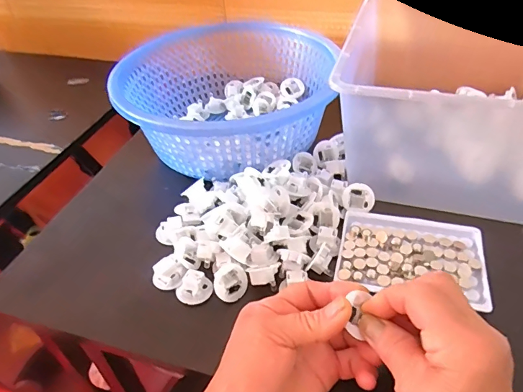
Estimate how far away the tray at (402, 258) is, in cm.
39.4
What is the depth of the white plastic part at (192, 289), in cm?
38.3
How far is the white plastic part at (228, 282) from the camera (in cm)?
37.9
